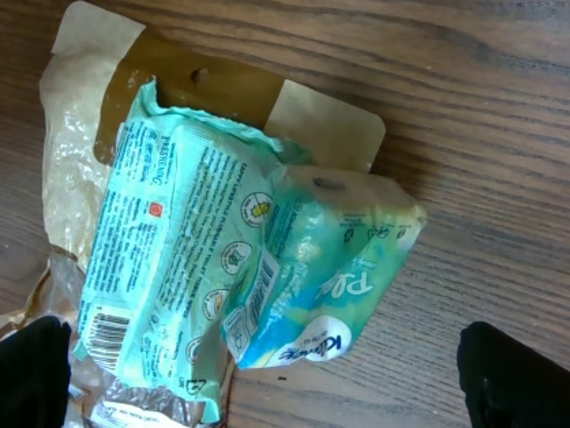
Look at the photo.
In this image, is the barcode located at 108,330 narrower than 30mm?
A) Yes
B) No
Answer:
A
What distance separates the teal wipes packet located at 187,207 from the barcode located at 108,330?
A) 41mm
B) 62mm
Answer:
B
